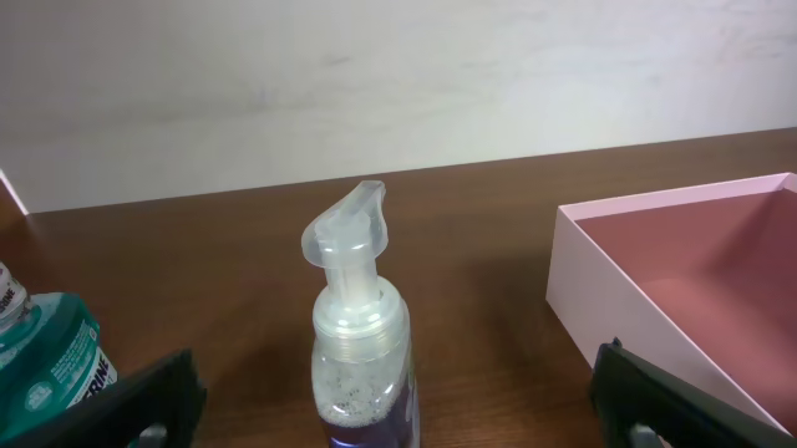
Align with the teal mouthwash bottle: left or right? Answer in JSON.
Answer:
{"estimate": "left"}
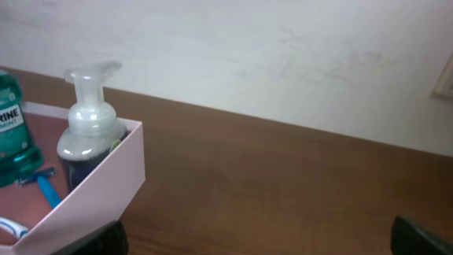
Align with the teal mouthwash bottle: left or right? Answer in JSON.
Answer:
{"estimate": "left"}
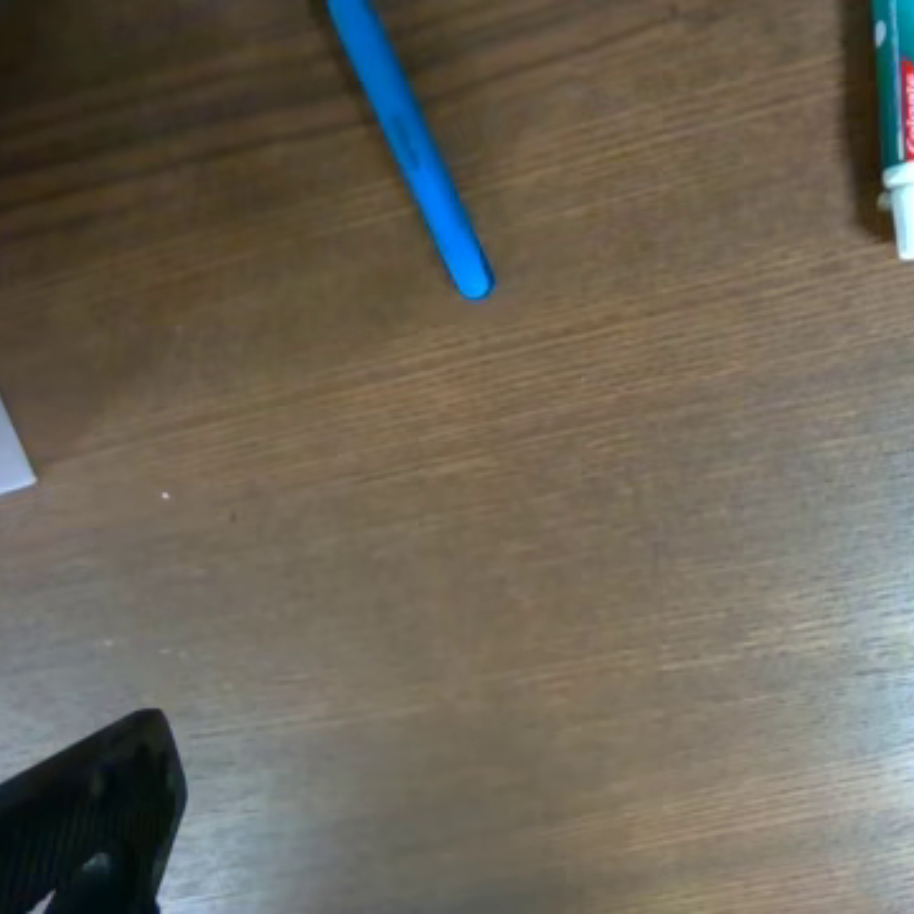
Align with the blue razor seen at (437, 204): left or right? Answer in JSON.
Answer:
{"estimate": "left"}
